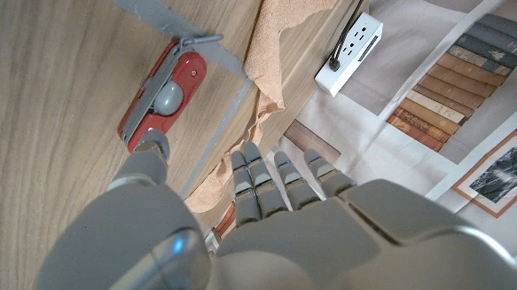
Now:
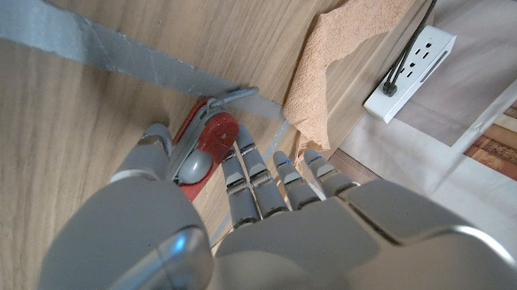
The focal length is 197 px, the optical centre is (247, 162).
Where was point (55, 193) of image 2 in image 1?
[41, 105]
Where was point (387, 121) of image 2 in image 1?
[333, 95]
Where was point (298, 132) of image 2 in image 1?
[258, 91]
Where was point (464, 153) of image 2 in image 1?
[386, 121]
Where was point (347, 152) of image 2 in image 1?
[302, 123]
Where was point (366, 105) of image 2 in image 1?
[317, 79]
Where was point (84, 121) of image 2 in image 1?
[73, 37]
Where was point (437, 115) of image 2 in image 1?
[370, 90]
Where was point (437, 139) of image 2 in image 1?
[369, 110]
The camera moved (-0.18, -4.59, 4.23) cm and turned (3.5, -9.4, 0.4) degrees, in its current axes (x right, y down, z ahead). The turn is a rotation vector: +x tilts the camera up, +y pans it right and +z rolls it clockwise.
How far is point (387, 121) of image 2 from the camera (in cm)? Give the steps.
Same point in image 1: (333, 95)
Lens distortion: small, but non-square pixels can throw off triangulation
Depth ≈ 38.5 cm
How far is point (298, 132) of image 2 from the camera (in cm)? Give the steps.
Same point in image 1: (258, 91)
Lens distortion: small, but non-square pixels can throw off triangulation
Depth ≈ 28.7 cm
